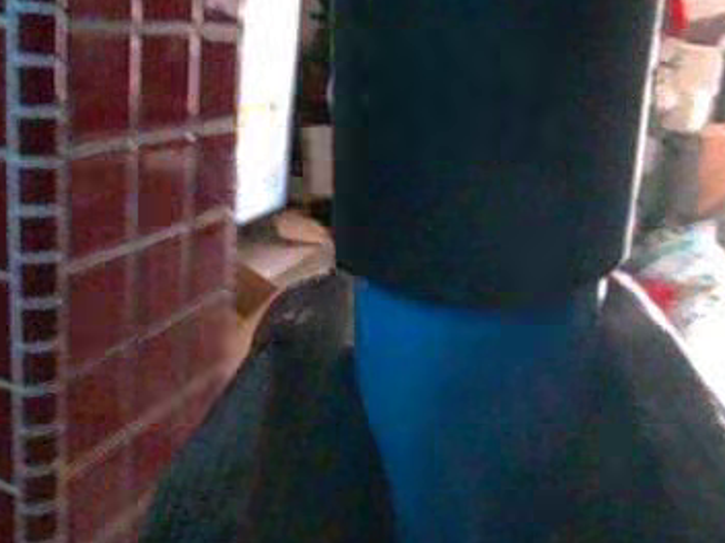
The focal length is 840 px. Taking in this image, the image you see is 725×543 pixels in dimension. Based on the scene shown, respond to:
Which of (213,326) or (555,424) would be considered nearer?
(555,424)

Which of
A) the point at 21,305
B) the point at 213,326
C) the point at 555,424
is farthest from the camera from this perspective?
the point at 213,326

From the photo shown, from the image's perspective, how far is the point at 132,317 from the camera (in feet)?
1.250

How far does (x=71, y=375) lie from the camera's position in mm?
345

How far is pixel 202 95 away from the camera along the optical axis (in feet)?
1.314

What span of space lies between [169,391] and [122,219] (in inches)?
4.38

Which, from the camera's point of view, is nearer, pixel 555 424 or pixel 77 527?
pixel 555 424

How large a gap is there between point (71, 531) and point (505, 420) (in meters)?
0.350

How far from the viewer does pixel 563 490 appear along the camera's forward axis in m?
0.068

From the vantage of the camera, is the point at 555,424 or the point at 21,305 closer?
the point at 555,424

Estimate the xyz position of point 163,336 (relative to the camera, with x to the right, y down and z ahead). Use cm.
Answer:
(-9.7, 3.2, 41.2)

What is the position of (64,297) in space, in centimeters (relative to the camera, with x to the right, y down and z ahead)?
(-11.6, 1.0, 32.9)

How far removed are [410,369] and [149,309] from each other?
13.66 inches

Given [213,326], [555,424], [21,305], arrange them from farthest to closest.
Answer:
[213,326] → [21,305] → [555,424]

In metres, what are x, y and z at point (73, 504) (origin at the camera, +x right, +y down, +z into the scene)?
(-0.125, 0.101, 0.366)

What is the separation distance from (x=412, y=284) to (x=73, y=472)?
0.338m

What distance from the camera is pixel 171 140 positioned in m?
0.383

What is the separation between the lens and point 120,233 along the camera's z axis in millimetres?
358

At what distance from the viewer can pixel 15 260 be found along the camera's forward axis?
315 millimetres

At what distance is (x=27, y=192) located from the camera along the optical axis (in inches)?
12.03

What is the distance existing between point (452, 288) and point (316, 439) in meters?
0.016

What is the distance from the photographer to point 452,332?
0.061m

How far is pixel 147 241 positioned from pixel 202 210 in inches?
2.02
